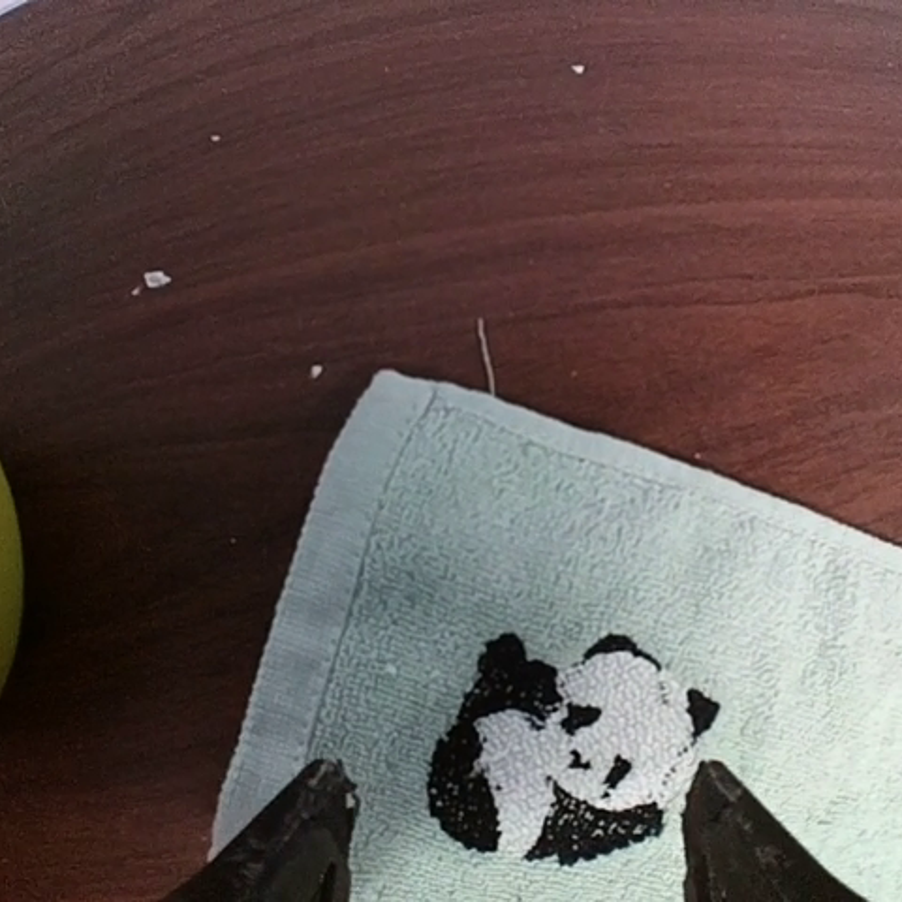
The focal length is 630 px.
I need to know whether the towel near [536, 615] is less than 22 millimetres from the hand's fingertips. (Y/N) N
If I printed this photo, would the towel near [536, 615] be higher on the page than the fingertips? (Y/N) Y
